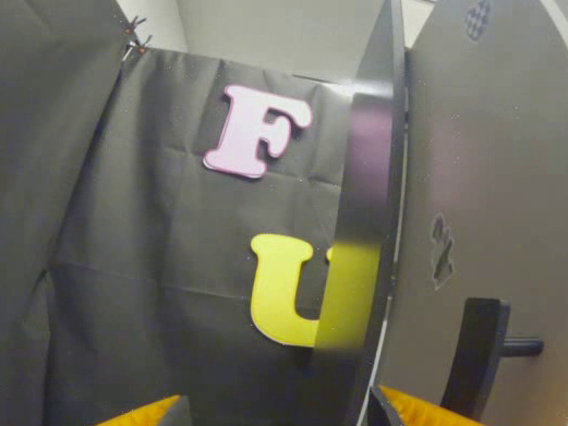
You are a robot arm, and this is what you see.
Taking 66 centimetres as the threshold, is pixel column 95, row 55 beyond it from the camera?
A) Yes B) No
A) Yes
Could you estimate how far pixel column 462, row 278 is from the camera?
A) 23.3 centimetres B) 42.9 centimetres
A) 23.3 centimetres
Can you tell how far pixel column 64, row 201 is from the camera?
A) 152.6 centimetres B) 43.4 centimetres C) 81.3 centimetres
C) 81.3 centimetres
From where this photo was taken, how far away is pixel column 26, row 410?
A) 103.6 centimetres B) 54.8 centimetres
B) 54.8 centimetres
